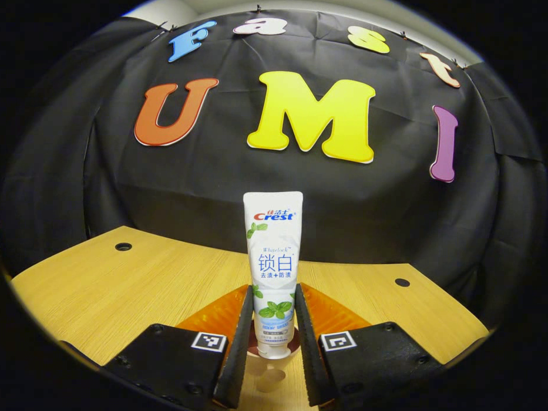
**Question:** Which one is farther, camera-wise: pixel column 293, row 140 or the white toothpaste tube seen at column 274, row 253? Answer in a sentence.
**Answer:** Between the white toothpaste tube seen at column 274, row 253 and pixel column 293, row 140, the one that lies farther from the camera is pixel column 293, row 140.

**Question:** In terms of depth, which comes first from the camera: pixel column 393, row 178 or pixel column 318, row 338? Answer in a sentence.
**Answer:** When pixel column 393, row 178 and pixel column 318, row 338 are compared by distance to the camera, the closer is pixel column 318, row 338.

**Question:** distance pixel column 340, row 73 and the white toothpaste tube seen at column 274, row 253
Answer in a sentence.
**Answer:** A straight line from pixel column 340, row 73 to the white toothpaste tube seen at column 274, row 253 would be 62.9 centimeters long.

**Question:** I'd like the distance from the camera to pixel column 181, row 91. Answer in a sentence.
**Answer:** From the viewpoint of this photo, pixel column 181, row 91 is 46.2 centimeters away.

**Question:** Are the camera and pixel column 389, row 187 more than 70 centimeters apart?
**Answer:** Nope.

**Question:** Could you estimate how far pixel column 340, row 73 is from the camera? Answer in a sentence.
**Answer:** Pixel column 340, row 73 lies at roughly 42.4 centimeters from the camera.

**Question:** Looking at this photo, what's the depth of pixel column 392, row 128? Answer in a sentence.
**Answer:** Pixel column 392, row 128 appears at a camera distance of 42.4 centimeters.

